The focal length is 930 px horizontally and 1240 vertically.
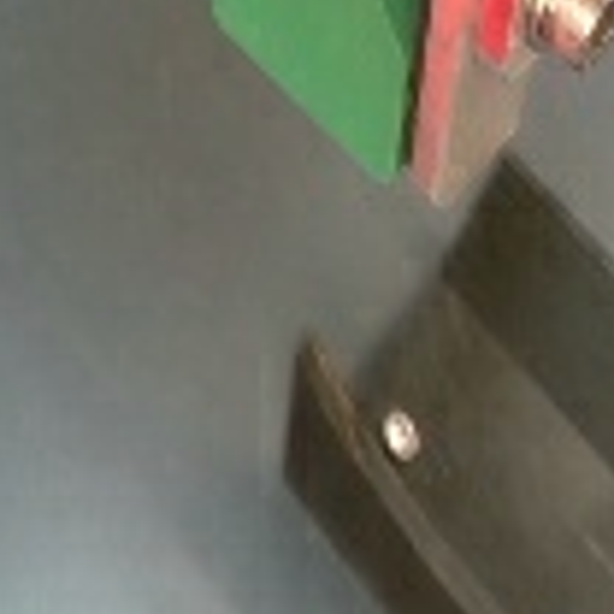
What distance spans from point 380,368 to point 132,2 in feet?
0.498

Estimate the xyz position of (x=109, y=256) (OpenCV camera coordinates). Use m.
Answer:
(-0.070, -0.014, 0.326)

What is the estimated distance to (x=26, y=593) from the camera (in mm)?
286

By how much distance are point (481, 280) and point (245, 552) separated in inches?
4.11

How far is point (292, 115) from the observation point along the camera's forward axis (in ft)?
1.153

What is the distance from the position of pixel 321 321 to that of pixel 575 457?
9.1 cm

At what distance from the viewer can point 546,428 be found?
309 millimetres

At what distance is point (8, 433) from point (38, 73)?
10.9 centimetres

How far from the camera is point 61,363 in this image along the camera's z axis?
0.311 metres

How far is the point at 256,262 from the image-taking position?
33.0cm

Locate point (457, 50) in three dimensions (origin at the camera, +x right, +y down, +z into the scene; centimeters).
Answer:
(2.0, -2.5, 12.0)

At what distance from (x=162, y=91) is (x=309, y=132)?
0.058 m

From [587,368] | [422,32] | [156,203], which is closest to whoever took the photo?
[422,32]

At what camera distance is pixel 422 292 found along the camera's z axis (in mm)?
330

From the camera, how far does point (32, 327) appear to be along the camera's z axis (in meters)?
0.315

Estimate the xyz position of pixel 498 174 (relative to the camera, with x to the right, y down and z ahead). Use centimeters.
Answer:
(6.4, -3.4, 30.9)

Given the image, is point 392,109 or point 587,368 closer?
point 392,109

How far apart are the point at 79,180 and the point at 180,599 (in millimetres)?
120

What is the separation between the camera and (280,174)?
34.2 centimetres

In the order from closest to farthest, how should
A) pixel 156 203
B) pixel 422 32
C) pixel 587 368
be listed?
pixel 422 32, pixel 587 368, pixel 156 203

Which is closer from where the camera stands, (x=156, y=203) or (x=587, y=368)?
(x=587, y=368)

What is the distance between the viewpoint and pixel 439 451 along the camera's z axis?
11.95 inches
